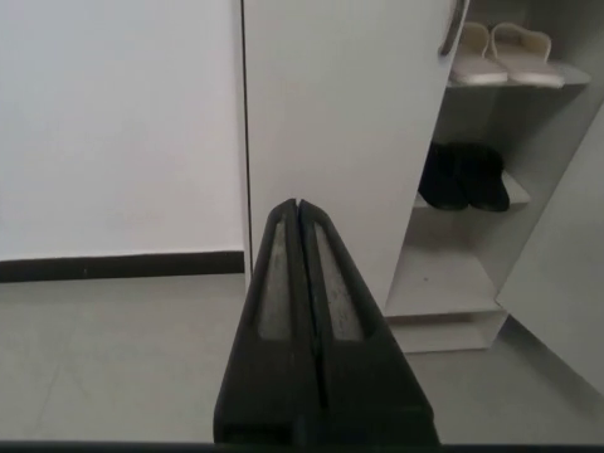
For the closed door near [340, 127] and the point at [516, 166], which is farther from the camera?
The point at [516, 166]
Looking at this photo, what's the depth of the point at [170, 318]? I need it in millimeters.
~853 mm
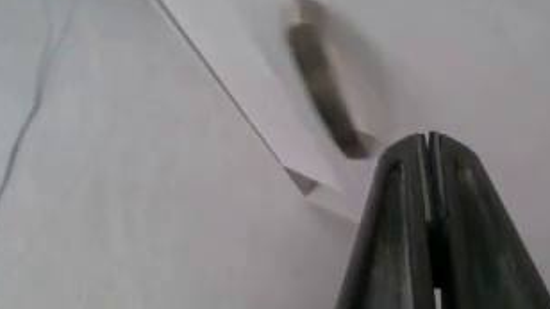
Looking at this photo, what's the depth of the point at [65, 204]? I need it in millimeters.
~1129 mm
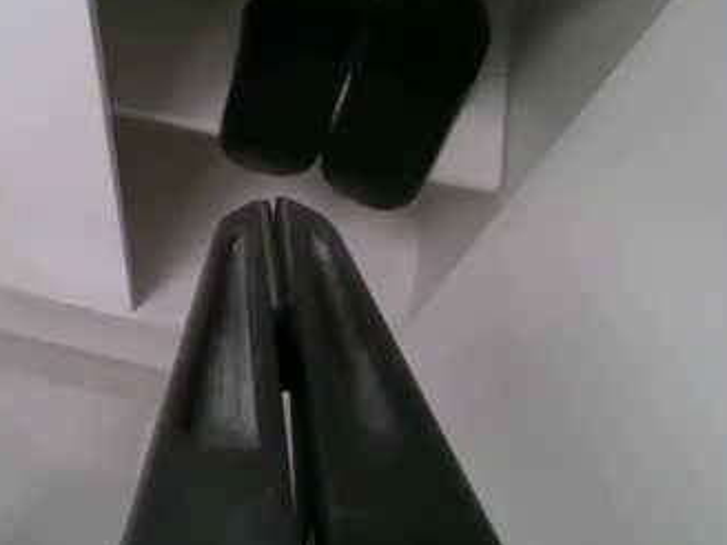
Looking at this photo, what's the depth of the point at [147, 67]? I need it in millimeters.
~498 mm
